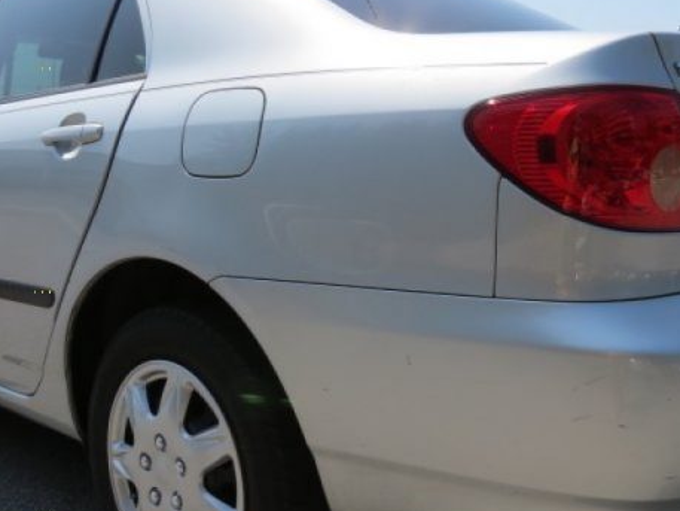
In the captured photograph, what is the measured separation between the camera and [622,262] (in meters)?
1.44

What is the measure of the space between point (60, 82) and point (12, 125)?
18 cm

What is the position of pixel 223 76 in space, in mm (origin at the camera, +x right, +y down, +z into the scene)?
(-249, -384, 1922)

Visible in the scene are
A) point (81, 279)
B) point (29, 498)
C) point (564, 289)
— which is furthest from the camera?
point (29, 498)

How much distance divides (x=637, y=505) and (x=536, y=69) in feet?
2.37

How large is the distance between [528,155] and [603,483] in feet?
1.74

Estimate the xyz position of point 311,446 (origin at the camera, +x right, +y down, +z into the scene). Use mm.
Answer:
(-53, 356, 1709)

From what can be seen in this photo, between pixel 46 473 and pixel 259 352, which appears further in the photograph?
pixel 46 473

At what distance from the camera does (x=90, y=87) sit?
232cm

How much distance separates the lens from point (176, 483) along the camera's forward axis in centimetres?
197

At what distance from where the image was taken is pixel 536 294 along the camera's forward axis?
1.44 m

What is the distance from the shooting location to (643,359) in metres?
1.37

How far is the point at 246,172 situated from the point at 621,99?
0.71 m

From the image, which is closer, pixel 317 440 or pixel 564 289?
pixel 564 289

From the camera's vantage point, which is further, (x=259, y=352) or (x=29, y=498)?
(x=29, y=498)

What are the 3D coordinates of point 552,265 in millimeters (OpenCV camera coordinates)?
(337, 16, 1436)

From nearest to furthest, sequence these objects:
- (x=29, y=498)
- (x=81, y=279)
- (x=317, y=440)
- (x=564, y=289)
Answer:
1. (x=564, y=289)
2. (x=317, y=440)
3. (x=81, y=279)
4. (x=29, y=498)

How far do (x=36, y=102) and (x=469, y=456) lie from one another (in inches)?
62.8

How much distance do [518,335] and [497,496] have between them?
30 centimetres

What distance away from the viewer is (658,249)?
1.46m

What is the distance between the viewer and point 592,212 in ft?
4.73

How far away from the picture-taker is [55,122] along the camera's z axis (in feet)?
7.55

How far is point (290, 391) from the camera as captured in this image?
5.61ft
